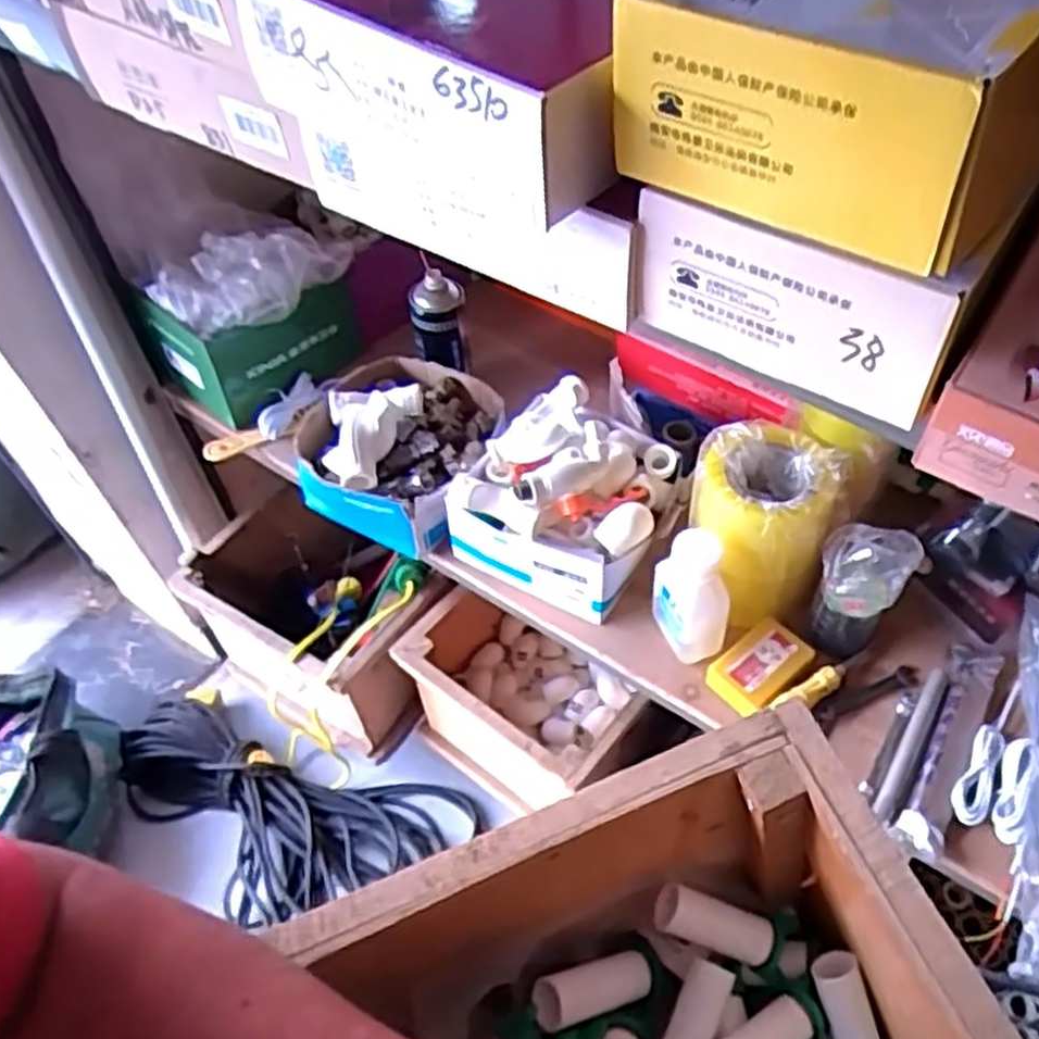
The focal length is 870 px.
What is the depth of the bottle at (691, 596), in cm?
85.2
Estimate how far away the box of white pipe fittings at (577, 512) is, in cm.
92.9
